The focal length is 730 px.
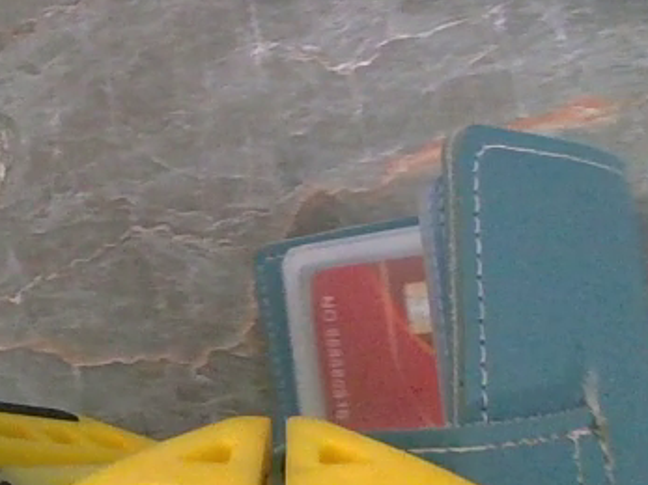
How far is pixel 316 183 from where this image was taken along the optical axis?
0.188m

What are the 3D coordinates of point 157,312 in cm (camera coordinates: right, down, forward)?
(-4.7, 1.9, 20.5)

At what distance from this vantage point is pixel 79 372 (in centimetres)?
21.5

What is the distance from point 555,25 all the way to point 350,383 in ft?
0.309

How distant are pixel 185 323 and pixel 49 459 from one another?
0.203ft

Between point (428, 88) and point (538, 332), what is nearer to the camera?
point (538, 332)

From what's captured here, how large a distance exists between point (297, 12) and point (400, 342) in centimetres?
9.2

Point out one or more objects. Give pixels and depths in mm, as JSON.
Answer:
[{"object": "card", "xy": [376, 334], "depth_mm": 163}]

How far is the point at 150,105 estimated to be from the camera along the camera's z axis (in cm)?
20.8

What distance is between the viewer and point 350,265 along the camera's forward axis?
16.6 cm

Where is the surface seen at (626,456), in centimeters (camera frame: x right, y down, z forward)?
(5.0, 3.5, 12.8)

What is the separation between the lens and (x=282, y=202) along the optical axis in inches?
7.55

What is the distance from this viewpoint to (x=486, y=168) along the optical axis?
0.400 ft

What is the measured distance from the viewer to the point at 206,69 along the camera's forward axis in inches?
7.94

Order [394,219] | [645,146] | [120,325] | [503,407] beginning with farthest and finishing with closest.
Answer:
1. [120,325]
2. [394,219]
3. [645,146]
4. [503,407]

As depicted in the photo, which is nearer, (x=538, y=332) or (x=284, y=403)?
(x=538, y=332)

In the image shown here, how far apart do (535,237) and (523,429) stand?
3.2cm

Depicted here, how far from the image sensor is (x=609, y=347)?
0.428 feet
